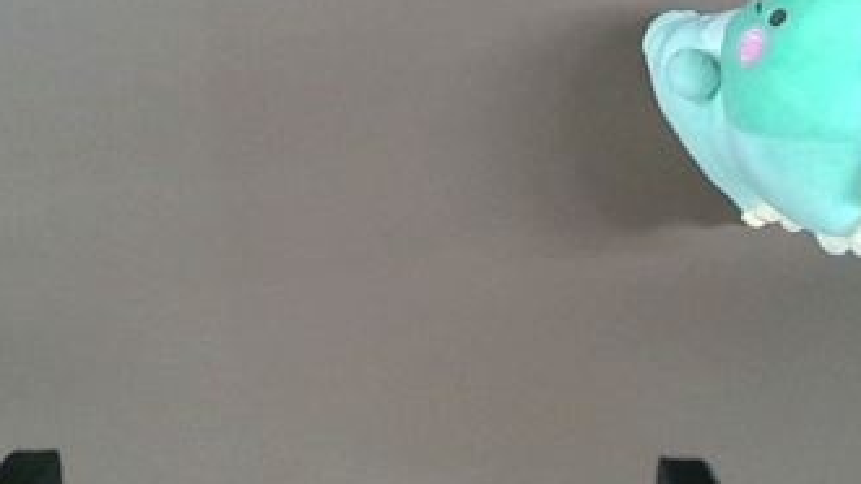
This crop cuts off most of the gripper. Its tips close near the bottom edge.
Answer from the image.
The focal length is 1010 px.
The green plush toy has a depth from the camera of 41.3 cm.
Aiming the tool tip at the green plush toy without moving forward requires 17.1 cm to the right and 3.7 cm up.
